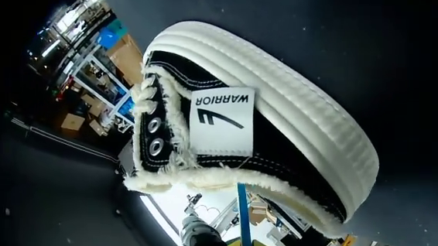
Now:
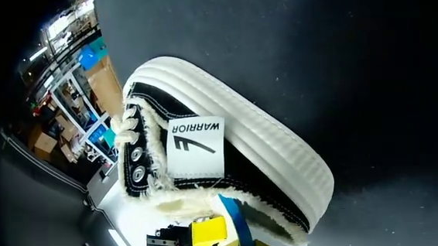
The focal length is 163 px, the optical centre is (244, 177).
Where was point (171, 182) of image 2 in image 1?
[194, 158]
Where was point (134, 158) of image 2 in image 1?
[151, 130]
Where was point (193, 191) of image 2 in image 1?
[218, 170]
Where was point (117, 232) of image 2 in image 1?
[148, 198]
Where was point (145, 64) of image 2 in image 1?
[165, 31]
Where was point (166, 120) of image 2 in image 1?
[187, 88]
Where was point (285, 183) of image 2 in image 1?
[324, 164]
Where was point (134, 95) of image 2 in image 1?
[152, 64]
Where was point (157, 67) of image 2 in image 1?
[178, 33]
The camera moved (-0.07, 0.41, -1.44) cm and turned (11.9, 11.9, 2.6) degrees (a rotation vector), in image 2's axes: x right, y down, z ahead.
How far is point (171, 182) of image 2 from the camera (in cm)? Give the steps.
Same point in image 1: (194, 158)
Lens distortion: too large to triangulate
Estimated depth ~ 8.8 cm
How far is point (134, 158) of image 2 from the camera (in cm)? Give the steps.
Same point in image 1: (151, 130)
Lens distortion: too large to triangulate
Estimated depth ~ 9.6 cm
